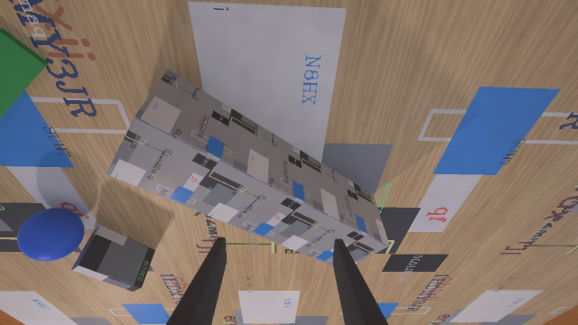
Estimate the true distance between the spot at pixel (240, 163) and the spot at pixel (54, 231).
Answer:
Around 18 cm
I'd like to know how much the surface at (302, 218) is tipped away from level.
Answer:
Around 0 deg
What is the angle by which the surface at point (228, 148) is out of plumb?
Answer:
Around 0 deg
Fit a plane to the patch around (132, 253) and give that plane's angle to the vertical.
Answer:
Around 0 deg
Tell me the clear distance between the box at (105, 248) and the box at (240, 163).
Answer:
Around 14 cm
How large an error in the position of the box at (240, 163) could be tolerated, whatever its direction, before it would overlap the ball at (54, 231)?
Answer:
Around 12 cm
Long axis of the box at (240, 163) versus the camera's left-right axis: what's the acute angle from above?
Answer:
Around 38 deg
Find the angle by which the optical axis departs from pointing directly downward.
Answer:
Around 42 deg
